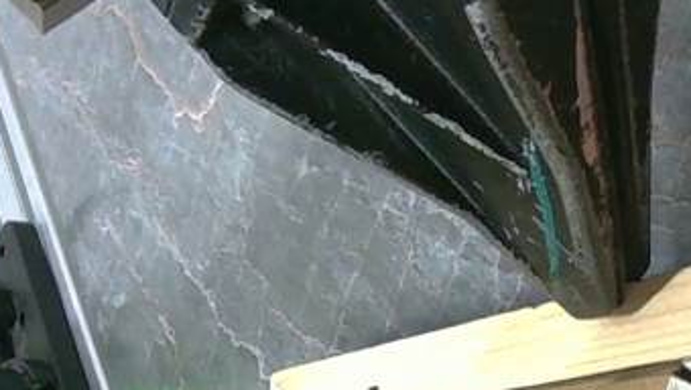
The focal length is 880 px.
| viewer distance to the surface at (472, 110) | 5.1 in |
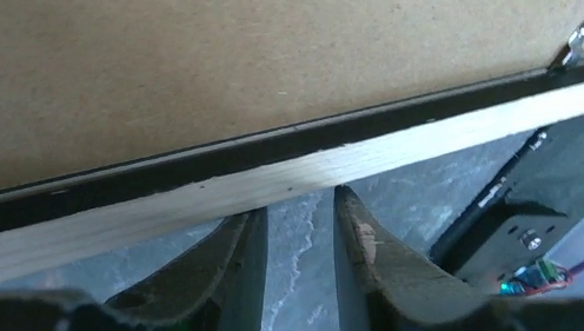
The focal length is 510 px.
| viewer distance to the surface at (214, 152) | 4.7 in |
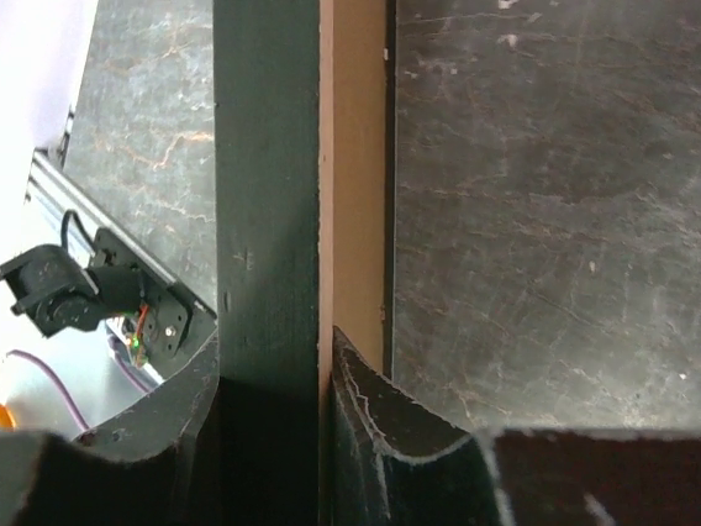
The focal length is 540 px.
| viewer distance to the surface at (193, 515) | 2.6 in |
